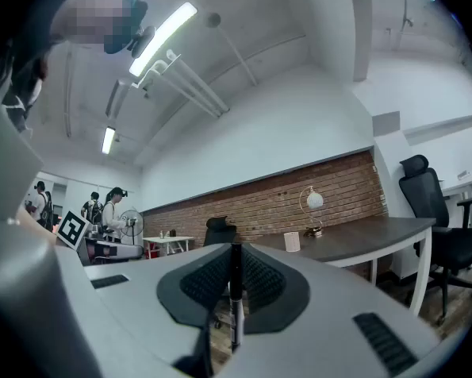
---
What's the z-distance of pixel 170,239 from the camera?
1.68 m
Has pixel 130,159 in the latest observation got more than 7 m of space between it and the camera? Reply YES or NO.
NO
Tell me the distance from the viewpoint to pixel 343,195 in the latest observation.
0.98 m
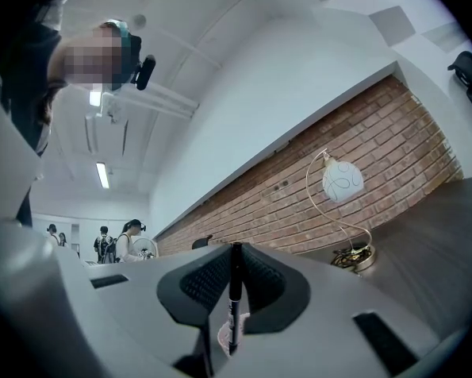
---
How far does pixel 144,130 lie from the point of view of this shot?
1.97 m
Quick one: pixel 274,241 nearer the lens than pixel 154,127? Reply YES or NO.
YES
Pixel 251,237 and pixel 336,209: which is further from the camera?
pixel 251,237
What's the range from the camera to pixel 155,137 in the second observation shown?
2.13 m
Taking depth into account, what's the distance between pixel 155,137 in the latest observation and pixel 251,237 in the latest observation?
2.63 m
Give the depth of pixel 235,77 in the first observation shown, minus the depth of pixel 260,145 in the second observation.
0.87 m
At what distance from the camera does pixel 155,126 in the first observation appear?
2.38 m
